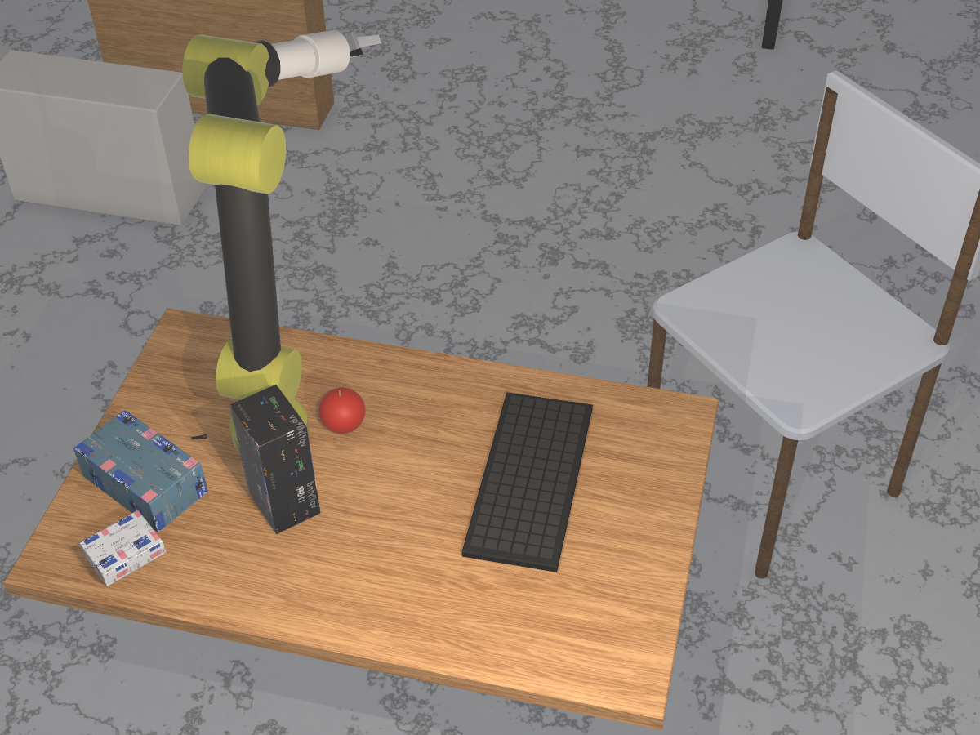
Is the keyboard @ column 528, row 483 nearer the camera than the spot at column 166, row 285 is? yes
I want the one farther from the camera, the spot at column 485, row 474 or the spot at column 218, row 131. the spot at column 485, row 474
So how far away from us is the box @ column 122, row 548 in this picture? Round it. Its depth is about 1.8m.
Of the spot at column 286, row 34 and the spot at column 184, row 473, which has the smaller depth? It looks like the spot at column 184, row 473 is nearer.
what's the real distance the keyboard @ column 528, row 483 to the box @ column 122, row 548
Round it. Roughly 0.6m.
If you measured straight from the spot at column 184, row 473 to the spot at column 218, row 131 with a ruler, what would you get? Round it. Close to 0.5m.
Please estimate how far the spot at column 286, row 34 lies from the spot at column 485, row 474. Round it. It comes to 2.1m.
